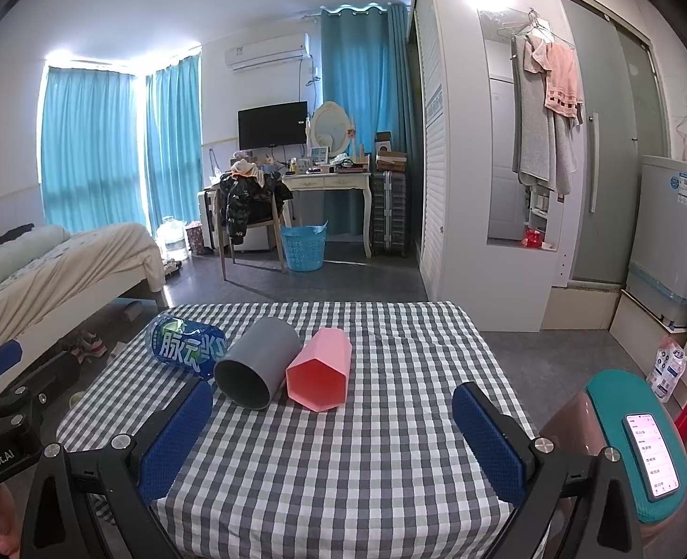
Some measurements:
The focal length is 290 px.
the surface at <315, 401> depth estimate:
28 centimeters.
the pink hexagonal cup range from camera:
27 centimeters.
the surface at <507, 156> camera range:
102 centimeters.
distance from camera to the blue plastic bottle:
31 centimeters.
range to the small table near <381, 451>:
23 centimeters.
